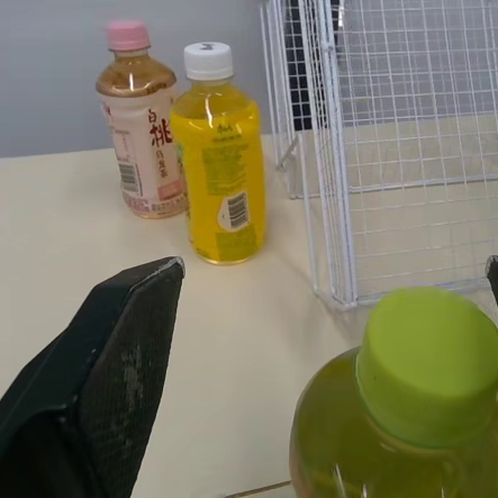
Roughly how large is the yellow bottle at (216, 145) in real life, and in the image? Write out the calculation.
Real size ≈ 15.7 cm
Edges: (208, 43), (227, 263)
Size in the image = √((227 - 208)² + (263 - 43)²) = 221 px
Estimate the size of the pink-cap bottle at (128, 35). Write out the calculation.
Real size ≈ 2.8 cm
Edges: (107, 35), (147, 35)
Size in the image = 147 - 107 = 40 px
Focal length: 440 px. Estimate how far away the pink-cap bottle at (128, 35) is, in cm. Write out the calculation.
Depth = focal length × real size / size in the image = 440 × 2.8 / 40 = 30.8 cm
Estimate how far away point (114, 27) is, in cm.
31.9
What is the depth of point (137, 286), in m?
0.075
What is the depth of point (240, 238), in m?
0.333
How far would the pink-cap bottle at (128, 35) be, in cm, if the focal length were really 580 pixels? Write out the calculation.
Depth = focal length × real size / size in the image = 580 × 2.8 / 40 = 40.6 cm
